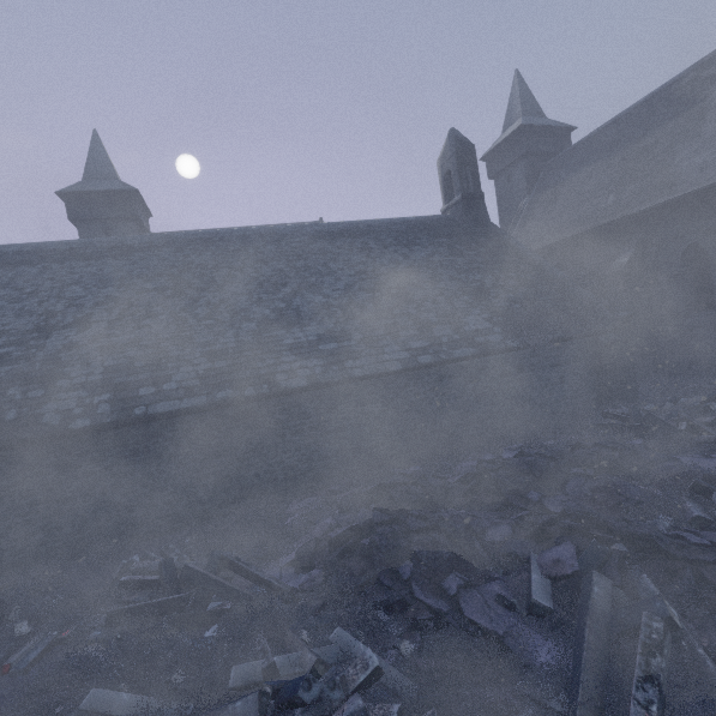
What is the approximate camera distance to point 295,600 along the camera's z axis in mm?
5771

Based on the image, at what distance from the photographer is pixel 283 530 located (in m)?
7.58

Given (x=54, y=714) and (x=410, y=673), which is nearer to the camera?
(x=410, y=673)

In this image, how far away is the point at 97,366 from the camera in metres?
9.83

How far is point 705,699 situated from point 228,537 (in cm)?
744

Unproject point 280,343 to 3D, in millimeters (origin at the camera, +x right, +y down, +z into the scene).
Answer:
(-2213, -413, 10979)

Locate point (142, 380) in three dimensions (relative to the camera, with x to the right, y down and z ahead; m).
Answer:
(-5.35, 0.56, 9.61)

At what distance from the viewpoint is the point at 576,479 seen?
24.0 ft

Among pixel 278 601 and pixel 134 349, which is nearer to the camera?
pixel 278 601

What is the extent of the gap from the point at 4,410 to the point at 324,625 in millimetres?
8635

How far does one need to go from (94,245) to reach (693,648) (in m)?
18.1

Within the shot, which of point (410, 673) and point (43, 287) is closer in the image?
point (410, 673)

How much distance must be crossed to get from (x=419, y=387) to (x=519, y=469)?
3806mm

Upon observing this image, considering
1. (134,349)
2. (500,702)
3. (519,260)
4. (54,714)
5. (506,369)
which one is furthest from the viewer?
(519,260)

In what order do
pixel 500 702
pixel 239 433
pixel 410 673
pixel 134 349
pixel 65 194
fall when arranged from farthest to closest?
pixel 65 194, pixel 134 349, pixel 239 433, pixel 410 673, pixel 500 702

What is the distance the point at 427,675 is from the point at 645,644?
81.3 inches

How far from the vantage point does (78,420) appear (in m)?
8.64

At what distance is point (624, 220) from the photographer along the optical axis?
16366mm

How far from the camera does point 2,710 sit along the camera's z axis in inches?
189

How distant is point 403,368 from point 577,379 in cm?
633

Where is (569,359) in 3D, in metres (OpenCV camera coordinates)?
(6.95, 0.04, 12.52)

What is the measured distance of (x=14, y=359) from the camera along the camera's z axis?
9826 mm

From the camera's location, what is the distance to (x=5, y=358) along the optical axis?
9.85 m
